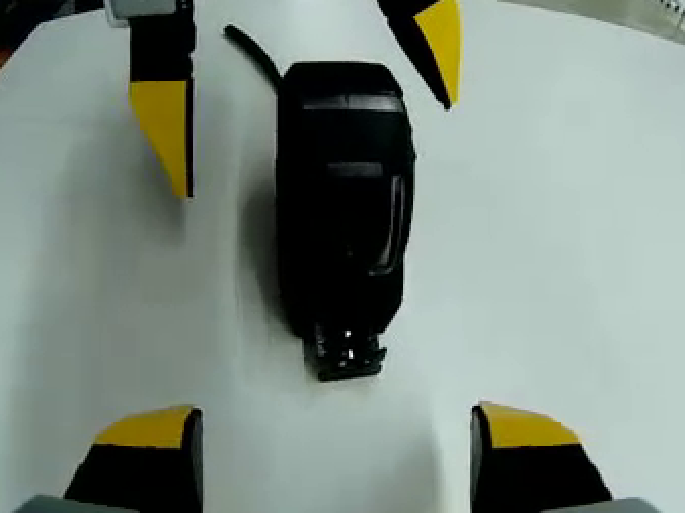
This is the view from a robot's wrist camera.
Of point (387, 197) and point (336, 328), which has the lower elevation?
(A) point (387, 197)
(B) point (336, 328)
B
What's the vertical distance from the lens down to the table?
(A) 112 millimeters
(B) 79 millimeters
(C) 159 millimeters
C
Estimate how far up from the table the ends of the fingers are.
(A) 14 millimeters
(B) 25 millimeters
B
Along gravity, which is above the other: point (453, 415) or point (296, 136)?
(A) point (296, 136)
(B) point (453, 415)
A
